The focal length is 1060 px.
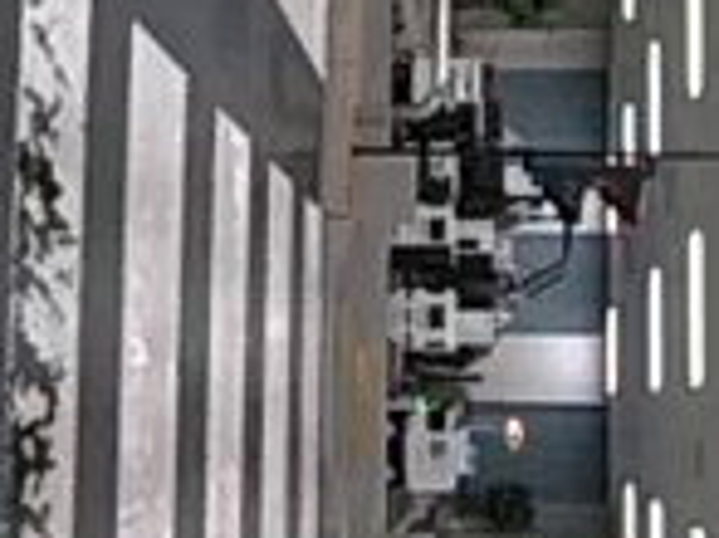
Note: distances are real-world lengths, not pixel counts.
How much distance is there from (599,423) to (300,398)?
853.8 centimetres

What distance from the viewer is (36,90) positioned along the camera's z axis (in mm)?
2612

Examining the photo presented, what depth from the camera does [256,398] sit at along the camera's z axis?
4.82 meters

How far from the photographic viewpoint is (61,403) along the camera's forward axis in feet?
8.89

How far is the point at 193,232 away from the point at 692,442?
5995 millimetres

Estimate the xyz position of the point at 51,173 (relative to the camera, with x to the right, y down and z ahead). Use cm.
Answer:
(-78.4, -24.0, 269.0)

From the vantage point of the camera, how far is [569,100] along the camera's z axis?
14174 millimetres

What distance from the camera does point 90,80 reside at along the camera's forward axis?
293.8 centimetres

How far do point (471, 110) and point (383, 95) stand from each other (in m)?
2.13

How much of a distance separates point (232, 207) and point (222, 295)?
383 millimetres

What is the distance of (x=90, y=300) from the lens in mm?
2915

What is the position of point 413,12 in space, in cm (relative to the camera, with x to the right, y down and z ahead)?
(47.6, -232.7, 982.9)

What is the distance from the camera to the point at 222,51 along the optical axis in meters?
4.31

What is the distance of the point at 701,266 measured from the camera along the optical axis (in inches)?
327.02

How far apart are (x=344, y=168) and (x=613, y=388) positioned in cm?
808.0

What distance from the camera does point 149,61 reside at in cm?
342.3

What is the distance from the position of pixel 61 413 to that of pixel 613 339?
11.74 m

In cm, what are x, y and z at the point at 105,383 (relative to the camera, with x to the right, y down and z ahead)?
(-73.2, 33.2, 301.2)

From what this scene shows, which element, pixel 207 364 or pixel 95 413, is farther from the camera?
pixel 207 364
